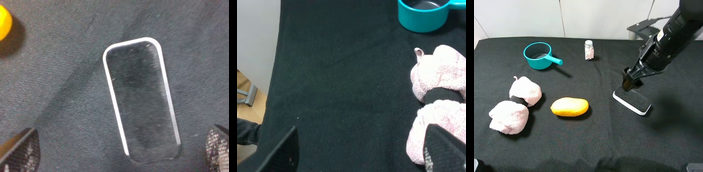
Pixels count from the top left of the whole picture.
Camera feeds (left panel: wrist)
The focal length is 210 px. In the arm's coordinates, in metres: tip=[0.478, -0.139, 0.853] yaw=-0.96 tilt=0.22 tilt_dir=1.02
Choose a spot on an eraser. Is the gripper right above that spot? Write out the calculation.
Eraser: at (141, 99)
Where the gripper would land: (126, 95)
Gap right in the image ≈ 0.016 m
Gap up in the image ≈ -0.004 m
Image right, in the arm's axes = (cos(yaw), sin(yaw)) = (cos(-0.96), sin(-0.96)) = (0.574, -0.819)
Image up, in the arm's axes = (-sin(yaw), cos(yaw)) = (0.819, 0.574)
Move = gap right · image right + gap up · image up = 0.016 · (0.574, -0.819) + (-0.004) · (0.819, 0.574) = (0.006, -0.015) m
Goal = tip + move = (0.478, -0.139) + (0.006, -0.015) = (0.484, -0.154) m
Distance to move = √(0.006² + (-0.015)²) = 0.016 m
Lined up (within 0.02 m)? 0.016 < 0.02, so yes
